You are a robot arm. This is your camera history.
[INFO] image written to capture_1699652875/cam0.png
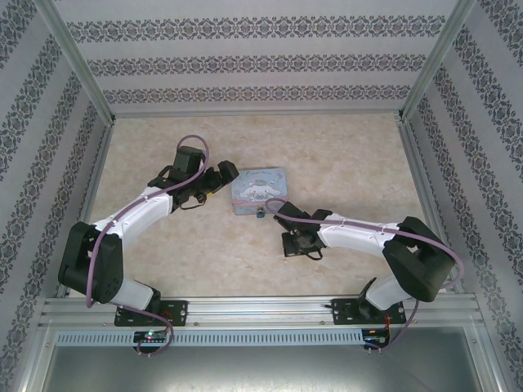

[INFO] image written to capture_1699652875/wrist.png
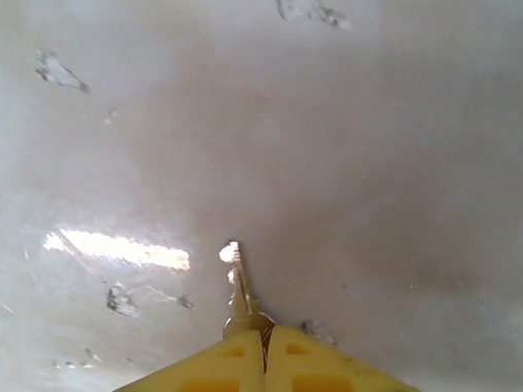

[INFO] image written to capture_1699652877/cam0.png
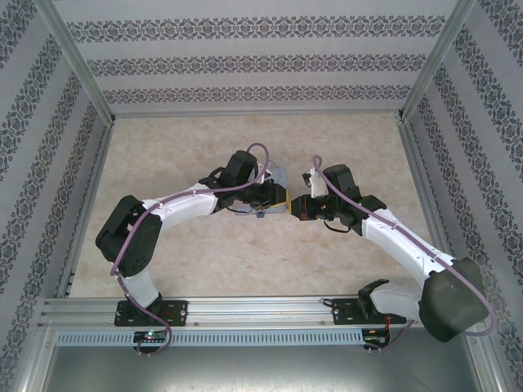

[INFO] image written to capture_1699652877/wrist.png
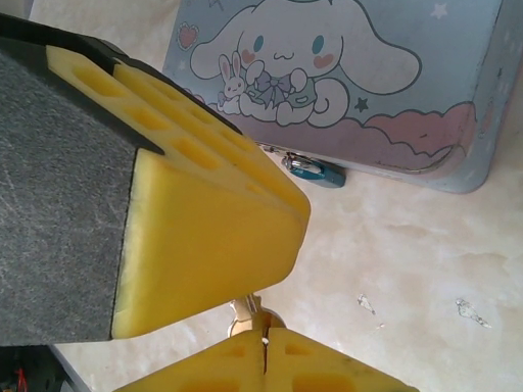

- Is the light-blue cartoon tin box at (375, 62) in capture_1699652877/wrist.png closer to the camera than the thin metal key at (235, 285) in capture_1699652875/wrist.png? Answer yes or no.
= No
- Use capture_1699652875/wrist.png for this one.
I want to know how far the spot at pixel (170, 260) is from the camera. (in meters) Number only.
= 0.093
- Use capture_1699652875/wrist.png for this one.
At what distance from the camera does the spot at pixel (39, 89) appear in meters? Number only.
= 0.086
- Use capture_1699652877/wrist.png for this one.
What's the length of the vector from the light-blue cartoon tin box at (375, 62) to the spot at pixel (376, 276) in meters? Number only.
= 0.117
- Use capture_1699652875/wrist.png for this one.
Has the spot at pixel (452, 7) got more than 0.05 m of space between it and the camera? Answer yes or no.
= Yes
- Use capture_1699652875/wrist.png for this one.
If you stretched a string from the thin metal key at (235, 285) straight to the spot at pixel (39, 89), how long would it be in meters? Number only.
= 0.061
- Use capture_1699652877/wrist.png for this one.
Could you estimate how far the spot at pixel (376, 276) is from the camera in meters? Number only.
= 0.220
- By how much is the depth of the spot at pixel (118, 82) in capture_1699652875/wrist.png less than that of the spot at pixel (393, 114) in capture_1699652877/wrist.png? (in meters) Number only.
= 0.064
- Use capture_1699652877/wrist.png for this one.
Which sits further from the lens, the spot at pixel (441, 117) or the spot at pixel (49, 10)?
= spot at pixel (49, 10)
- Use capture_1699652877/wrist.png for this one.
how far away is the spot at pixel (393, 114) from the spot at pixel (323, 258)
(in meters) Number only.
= 0.116
